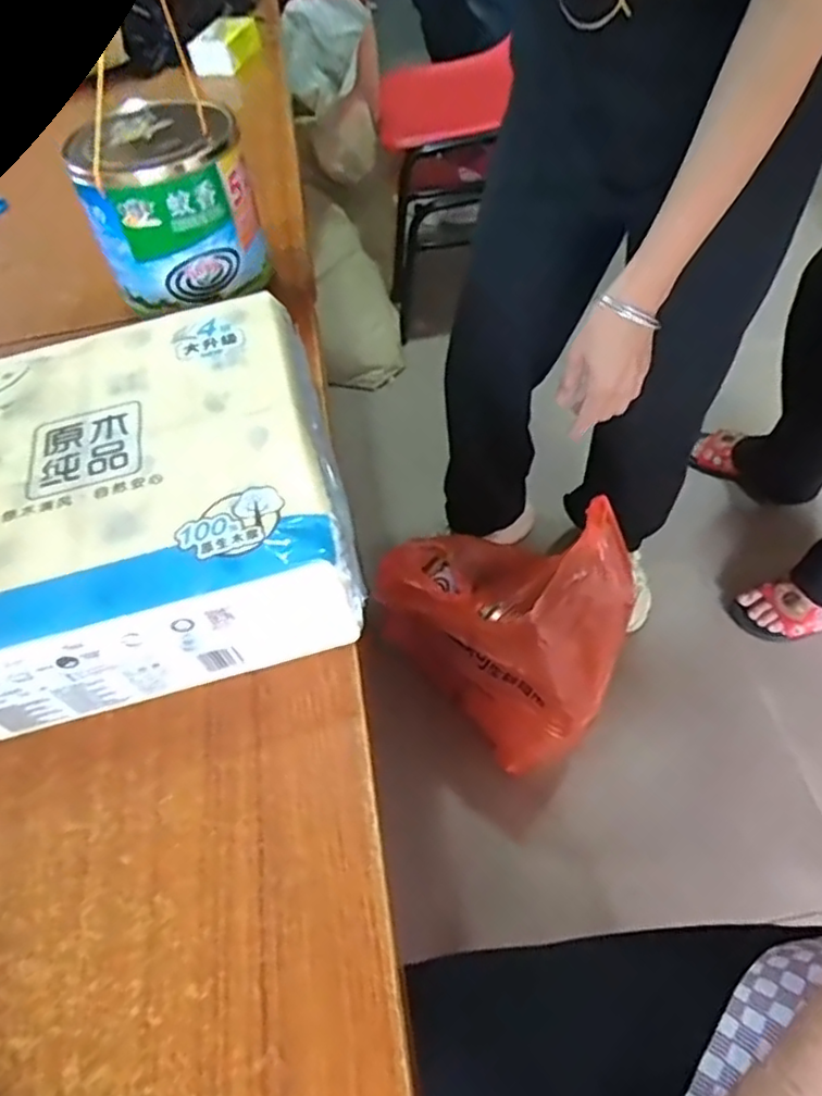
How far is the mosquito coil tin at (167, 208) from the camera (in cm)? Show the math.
Edge pixels: (141, 101), (193, 306)
True size: about 19.2 cm
Apparent size = sqrt((193 - 141)^2 + (306 - 101)^2) = 211 px
Focal length: about 700 px
Depth = focal length * true size / apparent size = 700 * 19.2 / 211 = 63.7 cm
